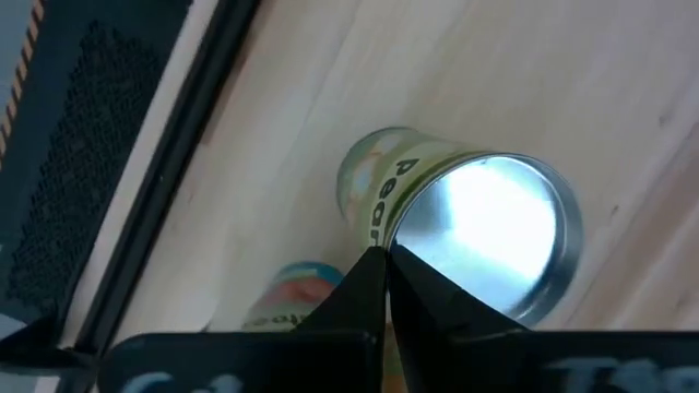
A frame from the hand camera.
Is the surface at x=264, y=86 set back farther from the camera than the surface at x=534, y=218?
A. No
B. Yes

B. Yes

How far away does the surface at x=248, y=340 sit from the point where this was shot?
A. 149 mm
B. 72 mm
C. 35 mm
D. 17 mm

C. 35 mm

How far into the scene is the surface at x=466, y=91, counting from the camera?
A. 57 mm
B. 538 mm
C. 120 mm
D. 254 mm

D. 254 mm

Check the photo: how much farther is the surface at x=282, y=158 than the surface at x=543, y=254?
A. 131 mm
B. 66 mm

A. 131 mm

does the surface at x=276, y=174 exceed 200 mm in distance from the camera
A. Yes
B. No

A. Yes

Find the real distance, not the image one, between the surface at x=264, y=86 and the surface at x=276, y=174.
A. 122 mm
B. 65 mm
C. 229 mm
D. 428 mm

B. 65 mm

